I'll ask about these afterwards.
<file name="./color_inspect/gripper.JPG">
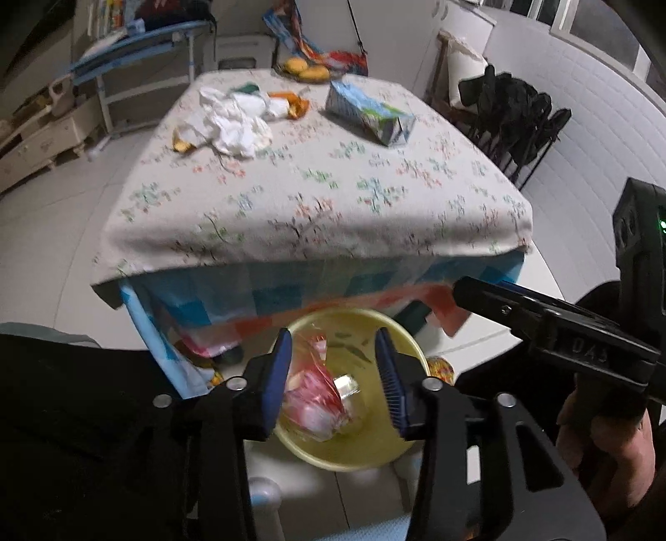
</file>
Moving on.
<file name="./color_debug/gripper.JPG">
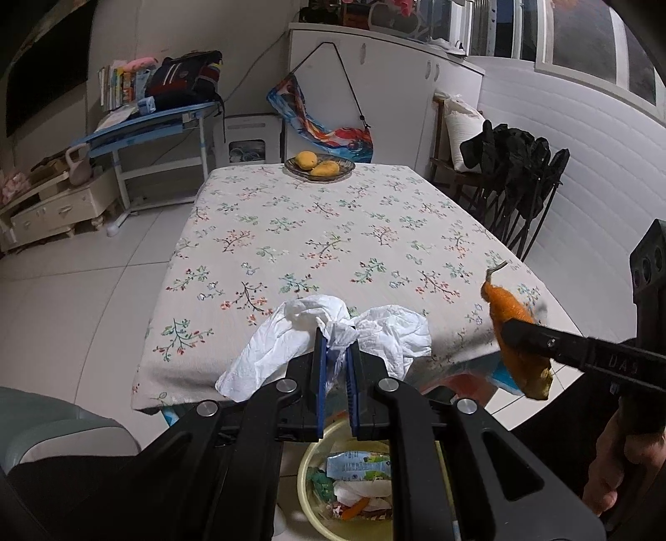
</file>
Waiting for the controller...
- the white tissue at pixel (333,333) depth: 111 mm
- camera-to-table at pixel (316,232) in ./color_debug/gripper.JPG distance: 339 mm
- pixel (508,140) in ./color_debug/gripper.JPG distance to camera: 854 mm
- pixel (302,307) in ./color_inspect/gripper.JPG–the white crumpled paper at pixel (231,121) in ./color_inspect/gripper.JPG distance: 228 mm
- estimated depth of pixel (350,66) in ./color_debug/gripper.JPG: 991 mm
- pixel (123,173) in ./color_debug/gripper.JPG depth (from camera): 1050 mm
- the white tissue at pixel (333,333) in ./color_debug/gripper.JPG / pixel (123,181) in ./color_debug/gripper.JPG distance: 1677 mm
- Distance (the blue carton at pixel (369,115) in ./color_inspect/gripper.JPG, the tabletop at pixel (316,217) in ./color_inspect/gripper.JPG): 168 mm
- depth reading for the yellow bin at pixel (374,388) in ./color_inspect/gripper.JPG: 429 mm
